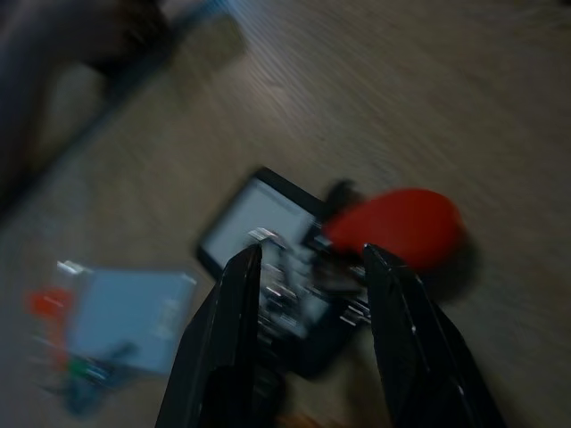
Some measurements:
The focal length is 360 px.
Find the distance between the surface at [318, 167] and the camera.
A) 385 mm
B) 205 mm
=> B)
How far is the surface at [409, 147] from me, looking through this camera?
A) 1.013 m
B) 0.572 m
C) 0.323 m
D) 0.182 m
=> D)
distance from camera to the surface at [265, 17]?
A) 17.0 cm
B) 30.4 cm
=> B)
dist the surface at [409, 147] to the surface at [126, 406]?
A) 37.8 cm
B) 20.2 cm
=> B)
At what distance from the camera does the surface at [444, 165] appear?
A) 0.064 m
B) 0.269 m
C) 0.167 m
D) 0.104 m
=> C)
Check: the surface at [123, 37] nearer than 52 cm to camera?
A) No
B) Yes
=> B)
